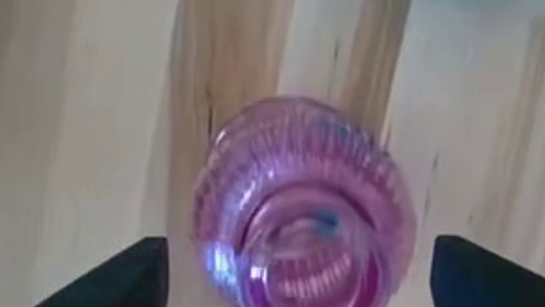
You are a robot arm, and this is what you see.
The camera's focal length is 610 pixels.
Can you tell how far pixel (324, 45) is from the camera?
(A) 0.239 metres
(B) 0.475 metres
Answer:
A
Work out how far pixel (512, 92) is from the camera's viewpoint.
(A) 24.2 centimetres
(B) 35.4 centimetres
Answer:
A
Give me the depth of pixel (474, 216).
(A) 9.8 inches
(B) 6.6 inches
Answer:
A
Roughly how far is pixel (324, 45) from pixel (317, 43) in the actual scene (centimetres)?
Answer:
0.3 centimetres
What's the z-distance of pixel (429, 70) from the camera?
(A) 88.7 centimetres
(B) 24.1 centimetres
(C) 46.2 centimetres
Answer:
B
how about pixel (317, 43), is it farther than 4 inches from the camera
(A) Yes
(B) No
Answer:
A
